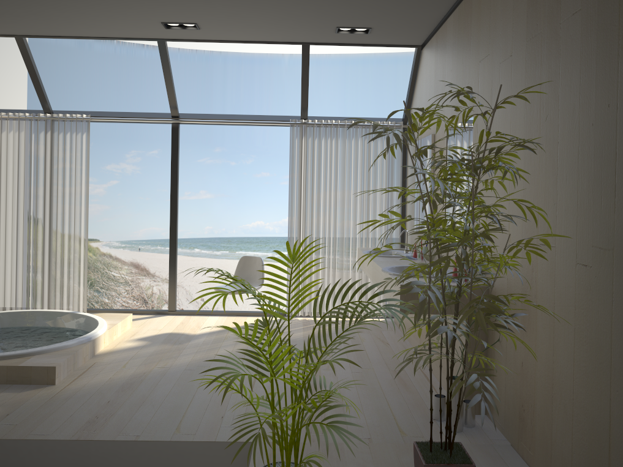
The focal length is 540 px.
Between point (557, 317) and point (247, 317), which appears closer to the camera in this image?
point (557, 317)

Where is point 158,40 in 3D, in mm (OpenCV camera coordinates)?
(-1446, -1826, 5017)

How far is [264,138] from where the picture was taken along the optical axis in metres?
15.9

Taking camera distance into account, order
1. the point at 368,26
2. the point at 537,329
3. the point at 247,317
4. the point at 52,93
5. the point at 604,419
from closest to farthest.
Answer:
the point at 604,419, the point at 537,329, the point at 368,26, the point at 247,317, the point at 52,93

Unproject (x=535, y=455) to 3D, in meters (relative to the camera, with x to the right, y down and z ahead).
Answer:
(1.06, 1.05, 2.64)

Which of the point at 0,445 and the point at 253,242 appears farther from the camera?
the point at 253,242

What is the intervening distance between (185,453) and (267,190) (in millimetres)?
13365

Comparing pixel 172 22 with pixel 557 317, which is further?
pixel 172 22

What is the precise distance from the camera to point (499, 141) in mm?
1862

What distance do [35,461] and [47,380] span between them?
88cm

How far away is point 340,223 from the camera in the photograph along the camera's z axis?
574 cm

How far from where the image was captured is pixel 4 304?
5.69m

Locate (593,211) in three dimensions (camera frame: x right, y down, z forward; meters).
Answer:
(1.09, -0.09, 2.10)

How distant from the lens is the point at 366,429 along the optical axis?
3.08 metres

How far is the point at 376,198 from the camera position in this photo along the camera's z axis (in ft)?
18.7

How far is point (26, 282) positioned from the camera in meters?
5.73

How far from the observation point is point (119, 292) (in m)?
15.3

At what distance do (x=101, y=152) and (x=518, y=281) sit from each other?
1397cm

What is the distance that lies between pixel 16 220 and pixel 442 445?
5055 millimetres

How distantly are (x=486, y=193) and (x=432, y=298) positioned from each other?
166cm

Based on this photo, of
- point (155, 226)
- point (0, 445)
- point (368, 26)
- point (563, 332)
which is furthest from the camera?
point (155, 226)

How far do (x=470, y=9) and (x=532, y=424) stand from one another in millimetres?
2634

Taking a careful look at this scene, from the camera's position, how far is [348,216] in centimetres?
571
